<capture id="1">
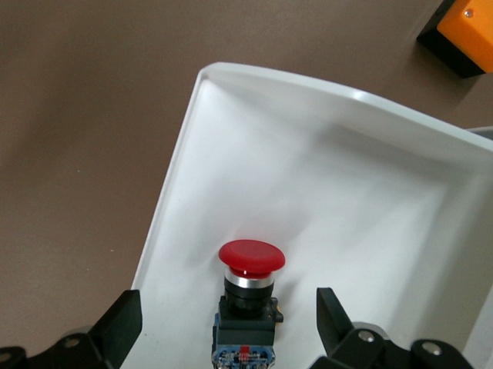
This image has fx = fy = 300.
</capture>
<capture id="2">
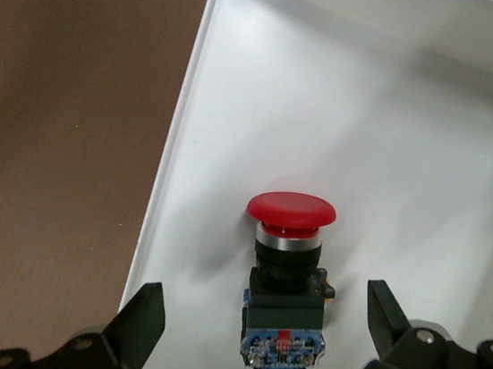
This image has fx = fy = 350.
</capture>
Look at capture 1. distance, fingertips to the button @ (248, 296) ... 1.1 cm
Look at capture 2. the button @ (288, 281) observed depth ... 14.4 cm
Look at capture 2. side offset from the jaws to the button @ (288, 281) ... right: 1.1 cm
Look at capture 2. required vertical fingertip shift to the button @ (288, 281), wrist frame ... up: 1.2 cm
